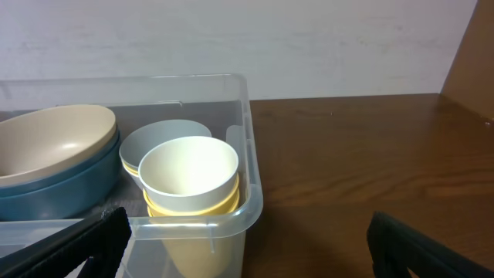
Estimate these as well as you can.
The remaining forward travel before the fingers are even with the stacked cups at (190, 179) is 11.7 cm.
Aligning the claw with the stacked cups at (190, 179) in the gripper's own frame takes 5.0 cm left and 5.6 cm down.
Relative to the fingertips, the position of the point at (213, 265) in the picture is lower.
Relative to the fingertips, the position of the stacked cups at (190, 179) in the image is higher.
